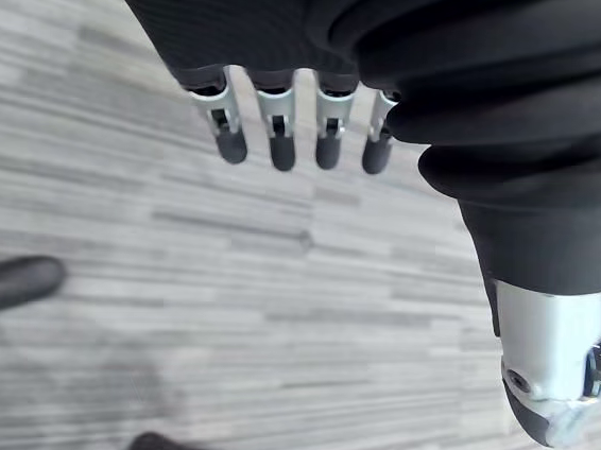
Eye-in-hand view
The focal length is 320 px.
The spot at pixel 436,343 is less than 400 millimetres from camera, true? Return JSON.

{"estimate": false}

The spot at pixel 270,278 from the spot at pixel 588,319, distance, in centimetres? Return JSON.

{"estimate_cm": 52.0}

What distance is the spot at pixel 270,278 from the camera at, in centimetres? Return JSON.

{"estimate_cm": 59.6}

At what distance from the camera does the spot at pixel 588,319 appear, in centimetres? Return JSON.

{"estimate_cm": 10.5}

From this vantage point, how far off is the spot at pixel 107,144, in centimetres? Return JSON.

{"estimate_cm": 50.7}

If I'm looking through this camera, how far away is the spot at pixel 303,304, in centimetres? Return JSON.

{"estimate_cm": 61.8}

